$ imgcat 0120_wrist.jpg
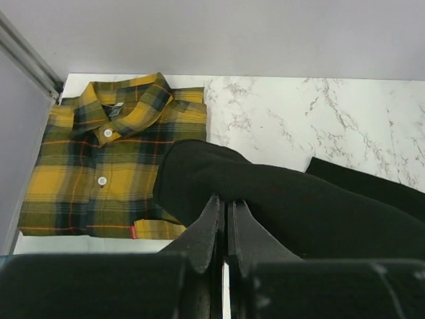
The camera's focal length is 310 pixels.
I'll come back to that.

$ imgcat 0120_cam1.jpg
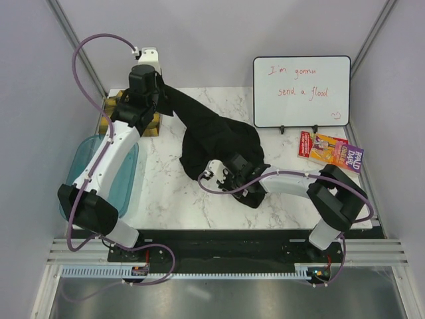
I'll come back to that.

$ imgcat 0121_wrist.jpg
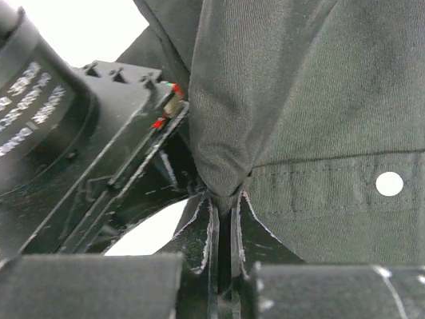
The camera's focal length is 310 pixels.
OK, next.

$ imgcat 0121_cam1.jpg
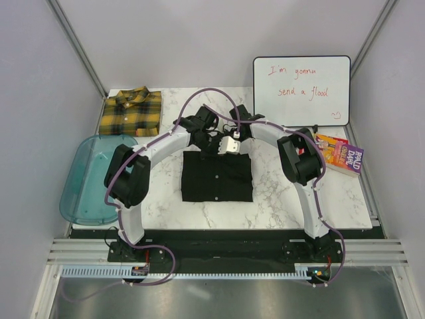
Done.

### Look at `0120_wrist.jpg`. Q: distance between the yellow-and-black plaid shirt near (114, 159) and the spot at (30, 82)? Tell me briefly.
Around 9.6 inches.

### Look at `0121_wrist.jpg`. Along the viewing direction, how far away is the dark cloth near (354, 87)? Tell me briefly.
Roughly 6.6 inches from the viewpoint.

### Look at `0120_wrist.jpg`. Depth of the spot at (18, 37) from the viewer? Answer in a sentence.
It's roughly 20.4 inches from the lens.

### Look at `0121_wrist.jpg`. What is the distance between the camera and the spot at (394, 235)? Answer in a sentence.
It's roughly 7.1 inches from the lens.

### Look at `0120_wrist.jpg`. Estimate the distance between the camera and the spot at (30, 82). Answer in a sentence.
The spot at (30, 82) sits about 22.6 inches away.

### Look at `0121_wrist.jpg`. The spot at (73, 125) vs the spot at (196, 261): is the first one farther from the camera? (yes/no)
yes

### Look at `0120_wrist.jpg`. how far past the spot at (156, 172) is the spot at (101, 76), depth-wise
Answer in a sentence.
The spot at (101, 76) is 4.7 inches farther back.

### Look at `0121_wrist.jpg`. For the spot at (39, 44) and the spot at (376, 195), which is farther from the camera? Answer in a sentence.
The spot at (376, 195), it's more distant.

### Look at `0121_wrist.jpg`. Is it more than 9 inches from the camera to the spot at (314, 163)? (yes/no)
no

